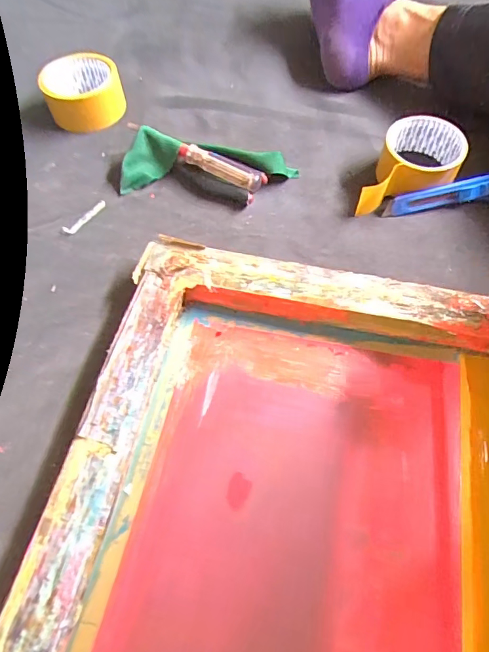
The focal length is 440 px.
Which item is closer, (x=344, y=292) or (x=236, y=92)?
(x=344, y=292)

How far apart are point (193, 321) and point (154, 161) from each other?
0.195 meters

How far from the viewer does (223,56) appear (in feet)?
1.968

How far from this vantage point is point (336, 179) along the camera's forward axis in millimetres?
497

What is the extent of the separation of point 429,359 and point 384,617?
20.9 centimetres

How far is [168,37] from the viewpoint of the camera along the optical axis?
63.2cm

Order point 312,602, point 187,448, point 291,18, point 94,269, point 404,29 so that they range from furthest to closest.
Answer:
point 291,18
point 404,29
point 94,269
point 187,448
point 312,602

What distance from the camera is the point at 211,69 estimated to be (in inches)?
23.39

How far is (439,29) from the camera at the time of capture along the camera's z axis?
505 mm

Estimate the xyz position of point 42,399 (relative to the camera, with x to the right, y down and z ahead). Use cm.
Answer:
(-18.2, 6.7, 40.0)

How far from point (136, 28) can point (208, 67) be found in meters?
0.169

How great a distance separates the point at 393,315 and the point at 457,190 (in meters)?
0.178

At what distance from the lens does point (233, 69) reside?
0.589 m

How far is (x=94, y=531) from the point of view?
31.4cm

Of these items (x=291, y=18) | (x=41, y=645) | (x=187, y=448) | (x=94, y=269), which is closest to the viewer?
(x=41, y=645)

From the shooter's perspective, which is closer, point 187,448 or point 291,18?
point 187,448

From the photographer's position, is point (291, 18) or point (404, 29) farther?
point (291, 18)

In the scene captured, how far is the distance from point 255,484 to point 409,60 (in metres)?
0.527

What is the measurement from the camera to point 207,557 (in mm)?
339

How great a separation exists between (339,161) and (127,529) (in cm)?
43.0

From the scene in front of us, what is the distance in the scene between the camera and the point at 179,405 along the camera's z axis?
0.389 m

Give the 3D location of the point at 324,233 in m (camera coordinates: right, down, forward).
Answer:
(0.084, -0.098, 0.465)

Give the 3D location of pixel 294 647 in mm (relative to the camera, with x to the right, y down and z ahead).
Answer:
(35, 227, 313)
